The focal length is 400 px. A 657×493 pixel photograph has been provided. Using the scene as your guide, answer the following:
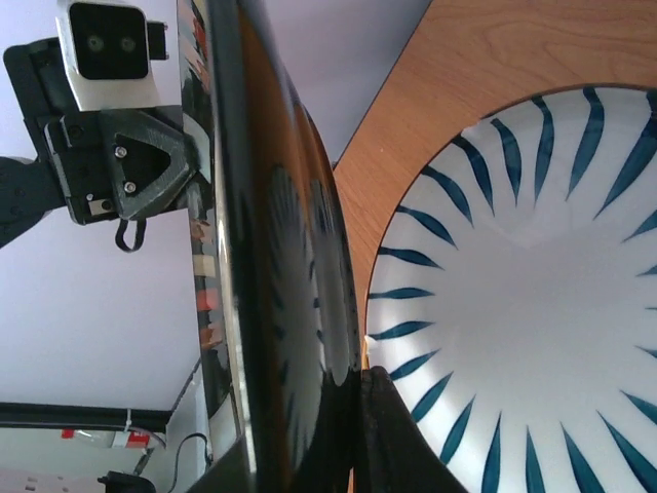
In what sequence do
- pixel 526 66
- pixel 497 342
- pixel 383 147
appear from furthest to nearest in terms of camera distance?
1. pixel 383 147
2. pixel 526 66
3. pixel 497 342

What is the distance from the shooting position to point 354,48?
47.6cm

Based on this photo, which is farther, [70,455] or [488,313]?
[70,455]

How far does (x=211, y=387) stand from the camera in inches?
8.47

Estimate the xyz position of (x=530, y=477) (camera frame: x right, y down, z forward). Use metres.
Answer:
(0.086, 0.099, 0.168)

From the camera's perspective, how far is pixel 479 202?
0.721ft

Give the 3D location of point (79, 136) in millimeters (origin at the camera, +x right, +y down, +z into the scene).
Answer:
(-148, -65, 237)

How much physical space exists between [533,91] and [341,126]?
0.957ft

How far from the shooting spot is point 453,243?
9.08 inches

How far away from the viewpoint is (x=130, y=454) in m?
0.743

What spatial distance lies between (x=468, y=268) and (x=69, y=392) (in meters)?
0.756

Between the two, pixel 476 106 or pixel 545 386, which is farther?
pixel 476 106

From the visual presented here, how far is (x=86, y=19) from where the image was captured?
0.767ft

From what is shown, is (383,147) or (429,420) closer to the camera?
(429,420)

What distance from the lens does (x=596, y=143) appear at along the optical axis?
0.171 meters

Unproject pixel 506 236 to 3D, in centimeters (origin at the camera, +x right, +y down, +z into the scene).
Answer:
(9.2, -0.4, 20.5)

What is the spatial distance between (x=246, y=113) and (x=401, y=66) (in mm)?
396

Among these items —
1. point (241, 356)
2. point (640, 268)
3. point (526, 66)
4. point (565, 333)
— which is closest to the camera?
point (241, 356)

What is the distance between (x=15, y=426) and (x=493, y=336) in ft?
2.664

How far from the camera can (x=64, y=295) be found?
1.903ft

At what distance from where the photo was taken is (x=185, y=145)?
0.679ft

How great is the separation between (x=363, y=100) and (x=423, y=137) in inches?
7.42
